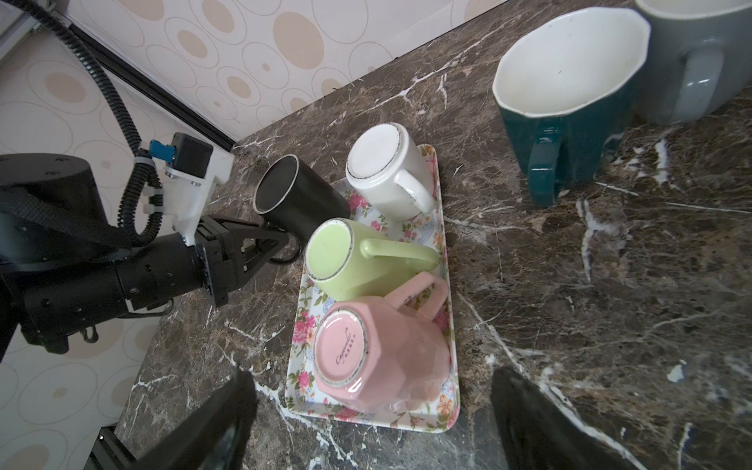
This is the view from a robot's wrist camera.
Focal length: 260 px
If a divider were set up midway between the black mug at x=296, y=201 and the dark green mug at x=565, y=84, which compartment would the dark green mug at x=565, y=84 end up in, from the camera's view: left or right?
right

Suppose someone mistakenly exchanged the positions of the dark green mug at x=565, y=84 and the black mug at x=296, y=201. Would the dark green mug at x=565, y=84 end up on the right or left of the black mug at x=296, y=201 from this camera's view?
left

